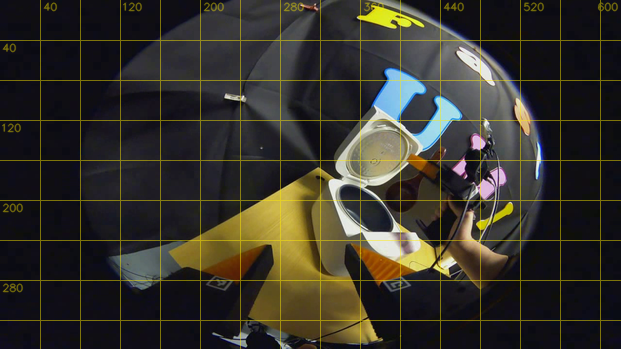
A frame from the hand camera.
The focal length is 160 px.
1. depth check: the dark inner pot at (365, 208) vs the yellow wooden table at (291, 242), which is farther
The dark inner pot is further away.
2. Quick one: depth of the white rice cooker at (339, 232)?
Around 29.7 centimeters.
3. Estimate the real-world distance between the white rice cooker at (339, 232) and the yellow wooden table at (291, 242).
About 14.2 centimeters, straight-line.
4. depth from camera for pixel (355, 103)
Close to 51.0 centimeters.
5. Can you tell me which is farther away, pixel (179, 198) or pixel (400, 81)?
Farther: pixel (179, 198)
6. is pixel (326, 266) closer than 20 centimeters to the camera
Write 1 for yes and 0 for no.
0
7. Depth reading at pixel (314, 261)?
The depth is 34.2 centimeters.
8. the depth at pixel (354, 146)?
Around 39.0 centimeters.
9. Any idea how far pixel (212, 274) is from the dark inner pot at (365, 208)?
roughly 50.7 centimeters
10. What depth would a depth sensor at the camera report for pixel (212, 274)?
7.4 centimeters, roughly.
